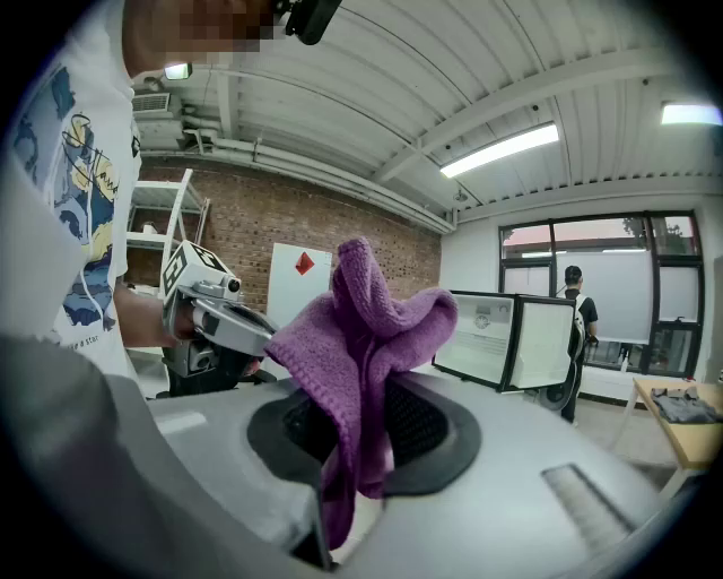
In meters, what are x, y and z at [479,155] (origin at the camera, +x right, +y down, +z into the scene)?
(0.905, -1.042, 1.012)

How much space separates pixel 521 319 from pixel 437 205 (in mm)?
2471

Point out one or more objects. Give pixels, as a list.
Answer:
- cloth [368,328]

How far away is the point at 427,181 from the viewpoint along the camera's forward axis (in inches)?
75.88

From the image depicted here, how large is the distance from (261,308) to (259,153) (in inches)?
59.33

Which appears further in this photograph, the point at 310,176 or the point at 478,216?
the point at 478,216

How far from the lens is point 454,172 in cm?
129.3

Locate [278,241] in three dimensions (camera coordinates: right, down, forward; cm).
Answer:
(-91.2, -45.4, 161.1)

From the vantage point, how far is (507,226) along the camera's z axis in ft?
6.953

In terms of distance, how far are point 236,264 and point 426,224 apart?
8.577ft

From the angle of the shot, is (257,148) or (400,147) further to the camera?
(400,147)

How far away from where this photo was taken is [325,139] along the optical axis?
138.0cm

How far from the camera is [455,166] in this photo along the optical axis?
1.222 metres

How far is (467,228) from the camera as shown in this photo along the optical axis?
2523 mm

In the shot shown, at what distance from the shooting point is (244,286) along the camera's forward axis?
1.456 m

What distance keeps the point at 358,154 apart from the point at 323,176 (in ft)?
1.544

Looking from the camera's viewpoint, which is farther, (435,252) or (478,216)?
(435,252)

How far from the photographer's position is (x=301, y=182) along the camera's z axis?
1.677 meters
